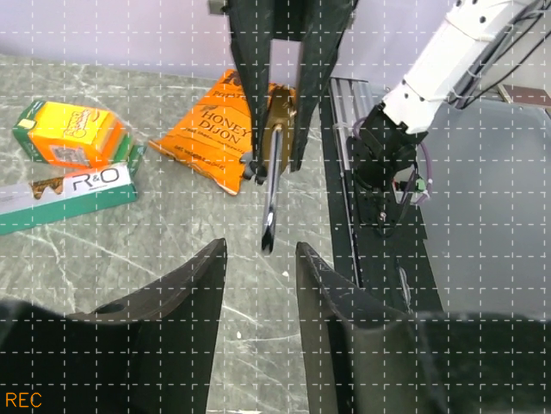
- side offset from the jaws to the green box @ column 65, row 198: Left 28.3 centimetres.
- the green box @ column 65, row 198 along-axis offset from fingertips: 21.7 centimetres.
